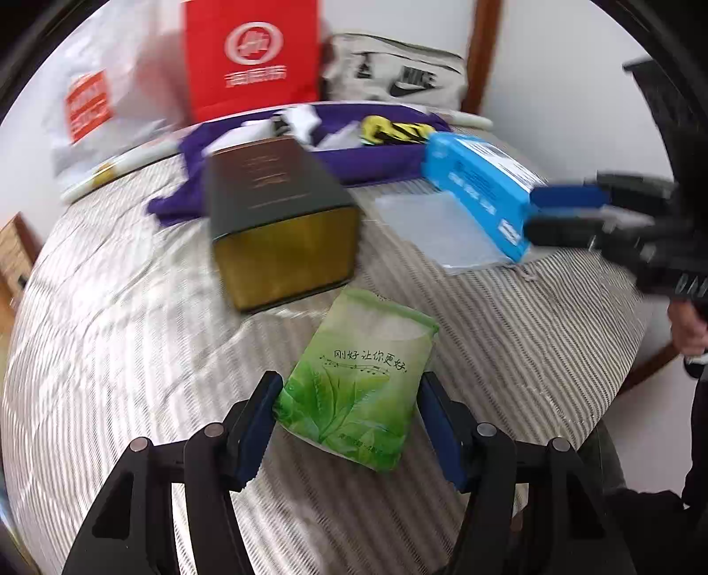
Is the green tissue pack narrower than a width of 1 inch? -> no
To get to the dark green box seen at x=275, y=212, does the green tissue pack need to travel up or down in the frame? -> up
